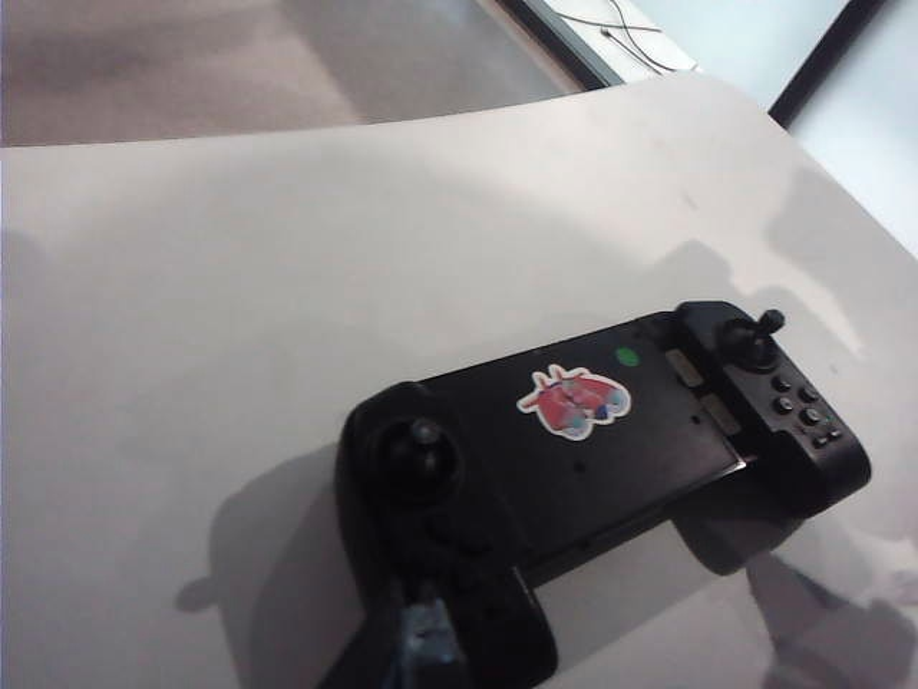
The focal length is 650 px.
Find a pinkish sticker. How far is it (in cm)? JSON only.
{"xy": [575, 401], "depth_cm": 26.5}
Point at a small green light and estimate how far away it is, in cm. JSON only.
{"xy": [626, 355], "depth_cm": 29.1}
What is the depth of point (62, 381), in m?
0.24
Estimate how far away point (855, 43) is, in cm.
119.5
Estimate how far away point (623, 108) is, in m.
0.47
